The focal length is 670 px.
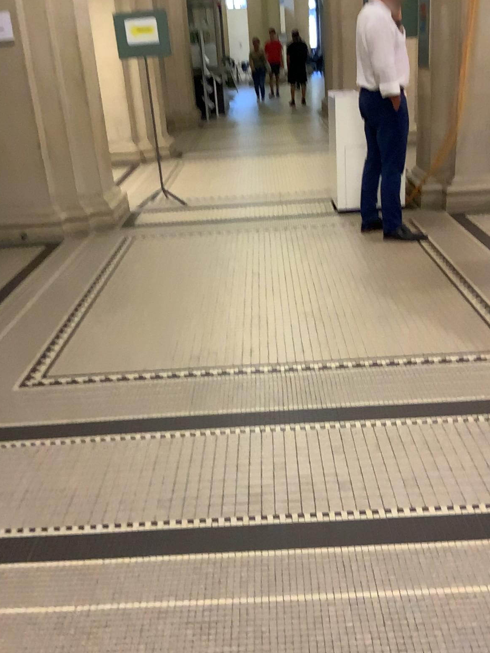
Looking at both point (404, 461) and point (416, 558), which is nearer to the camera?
point (416, 558)

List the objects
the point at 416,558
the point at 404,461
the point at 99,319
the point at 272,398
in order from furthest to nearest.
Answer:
1. the point at 99,319
2. the point at 272,398
3. the point at 404,461
4. the point at 416,558

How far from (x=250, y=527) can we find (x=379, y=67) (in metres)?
3.58

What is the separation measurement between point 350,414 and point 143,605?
1.14 metres

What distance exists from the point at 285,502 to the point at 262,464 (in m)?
0.23

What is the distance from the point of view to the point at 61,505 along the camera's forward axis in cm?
230

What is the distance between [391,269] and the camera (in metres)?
4.14

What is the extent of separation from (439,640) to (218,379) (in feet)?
5.15

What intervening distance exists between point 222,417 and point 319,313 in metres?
1.10

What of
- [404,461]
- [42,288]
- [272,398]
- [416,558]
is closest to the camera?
[416,558]

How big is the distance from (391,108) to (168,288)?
2.10 meters

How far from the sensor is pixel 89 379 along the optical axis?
3126mm

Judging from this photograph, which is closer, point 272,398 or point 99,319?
point 272,398

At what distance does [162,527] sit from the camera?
7.09 feet

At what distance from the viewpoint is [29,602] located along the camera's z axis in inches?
75.7

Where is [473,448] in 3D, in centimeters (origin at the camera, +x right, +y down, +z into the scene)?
(82, 43, 241)

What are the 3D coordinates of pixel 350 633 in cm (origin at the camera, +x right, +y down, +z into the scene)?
(27, 78, 174)

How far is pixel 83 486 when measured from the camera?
2390mm

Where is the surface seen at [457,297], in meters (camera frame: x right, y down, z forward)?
(1.17, -0.16, 3.65)

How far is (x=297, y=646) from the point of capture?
5.63ft

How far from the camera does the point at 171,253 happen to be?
4760 millimetres

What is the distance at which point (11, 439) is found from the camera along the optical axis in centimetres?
271

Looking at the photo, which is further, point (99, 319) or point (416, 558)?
point (99, 319)
